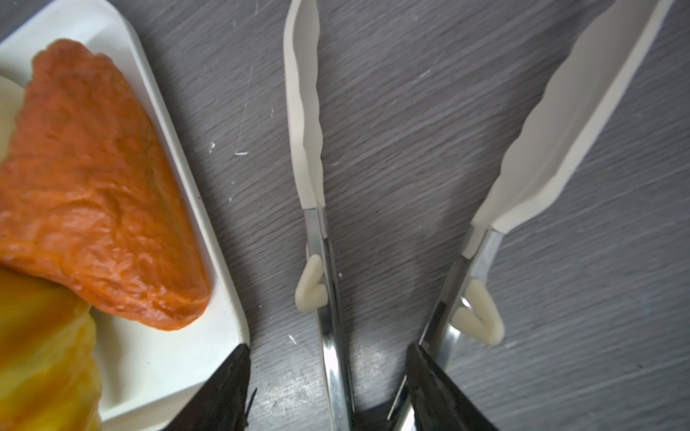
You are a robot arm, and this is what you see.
Operator: Tell me the distance between the camera and the loaf near (93, 187). Answer in centimeters. Leave out the unit.
Robot: 9.7
Operator: Need depth of point (525, 43) from the camera. Answer in centimeters. Leave out the unit.
Robot: 10.7
Operator: What's the camera's distance to point (248, 294)? Answer in centimeters. Leave out the unit.
Robot: 13.3
